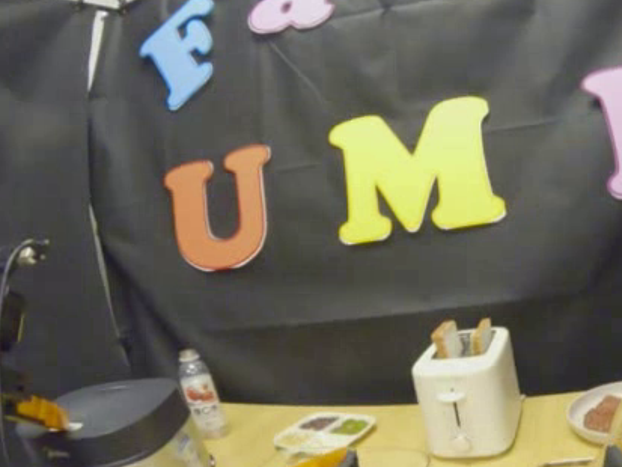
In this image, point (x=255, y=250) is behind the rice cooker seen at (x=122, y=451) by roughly 0.62 meters.
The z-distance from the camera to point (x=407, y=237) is 1.00 meters.
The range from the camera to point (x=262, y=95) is 1.17 meters.
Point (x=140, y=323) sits 1.28 meters from the camera.
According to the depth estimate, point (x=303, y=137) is 1.11 meters from the camera.
